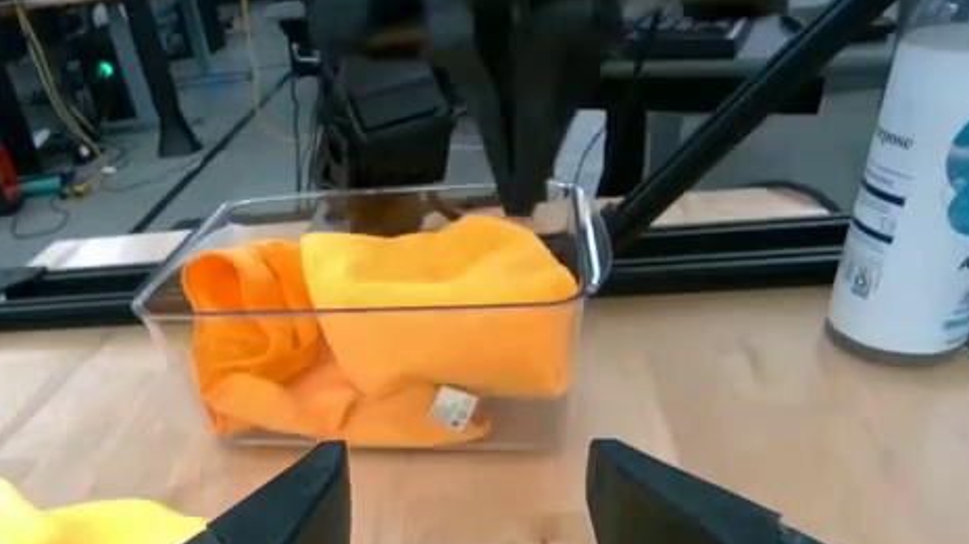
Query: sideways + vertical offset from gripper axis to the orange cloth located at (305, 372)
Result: Aligning the claw with the orange cloth located at (305, 372) in the gripper frame takes 6.7 cm left and 7.7 cm down.
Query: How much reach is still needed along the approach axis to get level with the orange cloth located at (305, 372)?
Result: The approach-axis offset between the TCP and the orange cloth located at (305, 372) is 25.5 cm.
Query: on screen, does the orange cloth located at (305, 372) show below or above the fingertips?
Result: The orange cloth located at (305, 372) appears above the fingertips in the image.
